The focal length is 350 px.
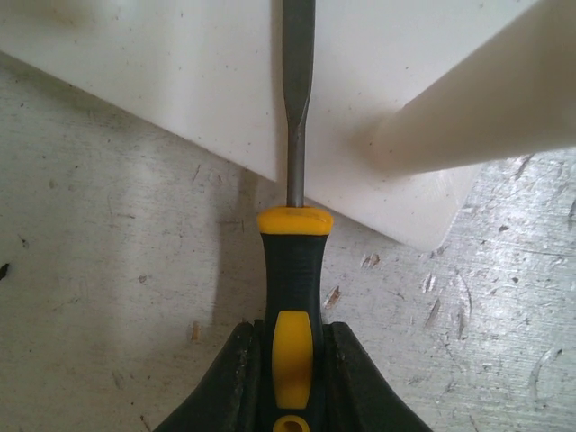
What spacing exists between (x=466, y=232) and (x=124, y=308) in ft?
0.330

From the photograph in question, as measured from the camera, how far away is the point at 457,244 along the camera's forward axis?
100 mm

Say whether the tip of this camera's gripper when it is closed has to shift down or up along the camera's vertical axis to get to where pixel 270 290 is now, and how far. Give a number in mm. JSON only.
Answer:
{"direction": "up", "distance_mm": 17}

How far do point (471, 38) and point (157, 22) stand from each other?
0.246 ft

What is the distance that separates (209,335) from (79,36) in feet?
0.274

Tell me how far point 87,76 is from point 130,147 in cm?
2.0

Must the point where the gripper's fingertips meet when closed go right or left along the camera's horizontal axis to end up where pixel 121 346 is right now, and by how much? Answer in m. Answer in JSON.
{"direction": "left", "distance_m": 0.051}

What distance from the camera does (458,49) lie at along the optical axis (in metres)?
0.082

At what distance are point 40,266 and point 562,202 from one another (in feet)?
0.493

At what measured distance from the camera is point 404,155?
0.225 feet

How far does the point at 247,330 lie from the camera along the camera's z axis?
3.42 inches

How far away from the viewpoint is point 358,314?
0.331 feet

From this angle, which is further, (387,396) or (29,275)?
(29,275)

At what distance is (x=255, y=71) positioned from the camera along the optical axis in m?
0.084

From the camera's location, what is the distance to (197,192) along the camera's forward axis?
0.098 meters

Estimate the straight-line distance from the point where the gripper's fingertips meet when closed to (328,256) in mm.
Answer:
26

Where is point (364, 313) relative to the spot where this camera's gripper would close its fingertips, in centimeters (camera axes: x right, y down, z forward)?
(2.0, -0.7, 0.5)

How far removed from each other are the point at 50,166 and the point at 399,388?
118 millimetres

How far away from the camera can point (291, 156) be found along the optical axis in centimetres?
8.2

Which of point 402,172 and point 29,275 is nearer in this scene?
point 402,172

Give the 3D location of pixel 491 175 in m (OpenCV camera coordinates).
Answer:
(0.056, -0.013, 0.099)

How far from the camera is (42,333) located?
0.101 metres

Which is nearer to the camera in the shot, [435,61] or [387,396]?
[387,396]

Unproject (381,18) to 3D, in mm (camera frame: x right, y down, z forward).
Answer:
(21, -48, 82)

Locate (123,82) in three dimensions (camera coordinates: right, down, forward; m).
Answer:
(-0.041, -0.033, 0.083)
